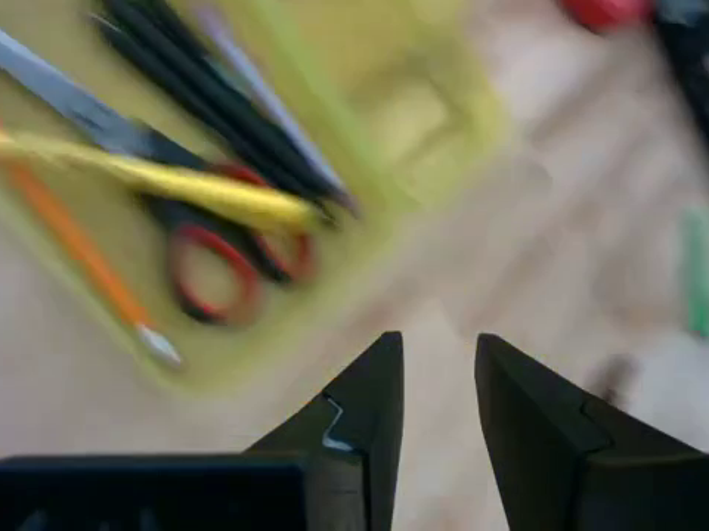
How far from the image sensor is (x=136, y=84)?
224 mm

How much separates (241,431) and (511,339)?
0.19m

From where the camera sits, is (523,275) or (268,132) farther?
(523,275)

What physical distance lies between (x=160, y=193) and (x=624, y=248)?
0.38 metres

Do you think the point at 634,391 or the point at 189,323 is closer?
the point at 189,323

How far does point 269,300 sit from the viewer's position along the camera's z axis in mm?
241

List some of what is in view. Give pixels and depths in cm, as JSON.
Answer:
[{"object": "yellow marker", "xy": [142, 170], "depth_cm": 21.1}, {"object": "orange pencil", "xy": [61, 221], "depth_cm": 20.1}]

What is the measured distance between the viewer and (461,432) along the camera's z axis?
11.51 inches

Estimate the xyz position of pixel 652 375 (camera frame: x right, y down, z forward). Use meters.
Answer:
(0.266, 0.098, 0.402)

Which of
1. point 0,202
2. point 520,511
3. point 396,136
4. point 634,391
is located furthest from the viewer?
point 634,391

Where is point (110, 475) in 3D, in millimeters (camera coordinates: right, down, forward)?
(-17, 15, 36)

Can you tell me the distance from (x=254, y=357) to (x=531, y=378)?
0.18 metres

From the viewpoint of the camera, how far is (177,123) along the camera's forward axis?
0.23 m

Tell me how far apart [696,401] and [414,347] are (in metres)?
0.34

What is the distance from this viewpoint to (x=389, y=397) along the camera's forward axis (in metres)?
0.07

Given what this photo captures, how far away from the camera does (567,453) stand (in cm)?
5.8

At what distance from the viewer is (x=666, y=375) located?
414 millimetres

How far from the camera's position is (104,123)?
21.0 cm
